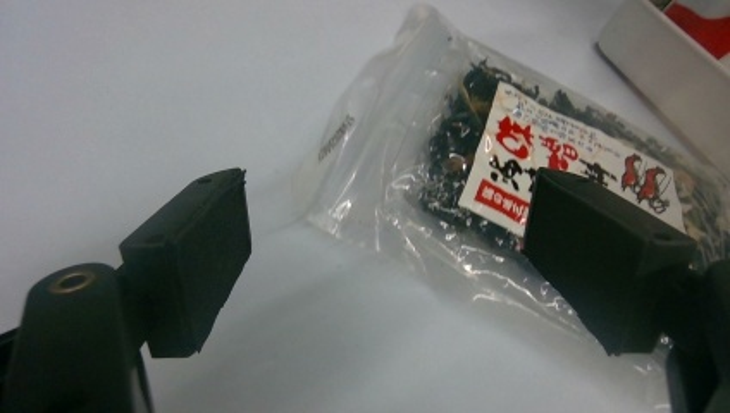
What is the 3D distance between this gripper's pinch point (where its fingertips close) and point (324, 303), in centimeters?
7.0

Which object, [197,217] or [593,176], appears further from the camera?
[593,176]

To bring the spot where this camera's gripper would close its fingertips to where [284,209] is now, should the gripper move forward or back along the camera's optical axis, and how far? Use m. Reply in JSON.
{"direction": "forward", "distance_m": 0.065}

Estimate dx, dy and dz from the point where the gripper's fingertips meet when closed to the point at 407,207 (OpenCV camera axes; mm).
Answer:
(15, 5, 70)

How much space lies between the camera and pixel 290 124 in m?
0.196

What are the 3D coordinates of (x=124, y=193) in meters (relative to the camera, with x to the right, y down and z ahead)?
(-0.101, -0.006, 0.156)

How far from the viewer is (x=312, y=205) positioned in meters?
0.175

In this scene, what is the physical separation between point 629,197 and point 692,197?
5.6 centimetres

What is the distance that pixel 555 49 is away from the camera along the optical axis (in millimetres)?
309

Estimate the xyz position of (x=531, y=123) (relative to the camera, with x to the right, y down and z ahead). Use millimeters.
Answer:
(97, -49, 217)

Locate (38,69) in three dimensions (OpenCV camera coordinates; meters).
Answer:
(-0.151, -0.064, 0.172)

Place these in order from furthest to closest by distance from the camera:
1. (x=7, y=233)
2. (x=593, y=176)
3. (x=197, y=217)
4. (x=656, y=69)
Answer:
(x=656, y=69), (x=593, y=176), (x=7, y=233), (x=197, y=217)

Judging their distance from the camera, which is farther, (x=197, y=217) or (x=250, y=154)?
(x=250, y=154)

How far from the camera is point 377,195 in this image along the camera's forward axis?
0.585ft

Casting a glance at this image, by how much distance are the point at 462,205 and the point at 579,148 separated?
0.294 feet

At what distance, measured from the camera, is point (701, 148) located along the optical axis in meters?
0.280

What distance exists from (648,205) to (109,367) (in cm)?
24.5

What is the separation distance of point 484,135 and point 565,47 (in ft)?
0.596

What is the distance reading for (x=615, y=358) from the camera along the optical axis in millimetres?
180

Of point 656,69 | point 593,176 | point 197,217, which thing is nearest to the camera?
point 197,217

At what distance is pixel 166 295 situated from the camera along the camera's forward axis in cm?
7.0

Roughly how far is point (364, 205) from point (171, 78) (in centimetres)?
11.9

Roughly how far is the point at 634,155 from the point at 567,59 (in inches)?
4.78

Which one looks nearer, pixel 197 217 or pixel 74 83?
pixel 197 217

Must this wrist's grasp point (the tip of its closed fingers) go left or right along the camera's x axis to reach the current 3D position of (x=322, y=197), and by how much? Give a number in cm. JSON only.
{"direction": "left", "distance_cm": 2.5}

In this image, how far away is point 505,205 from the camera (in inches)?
7.21

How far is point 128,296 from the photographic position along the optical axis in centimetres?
6.5
